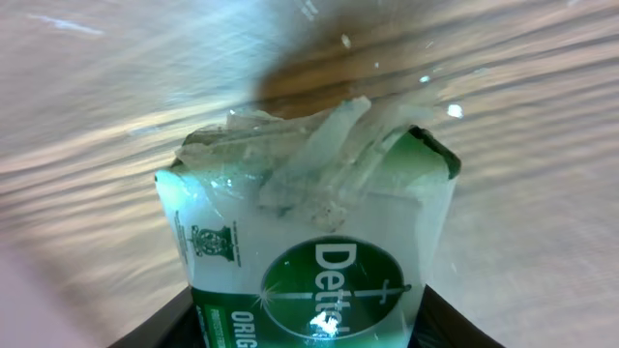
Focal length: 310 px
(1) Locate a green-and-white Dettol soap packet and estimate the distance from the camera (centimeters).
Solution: (320, 262), 5.7 cm
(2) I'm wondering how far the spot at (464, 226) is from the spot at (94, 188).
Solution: 17.5 cm.
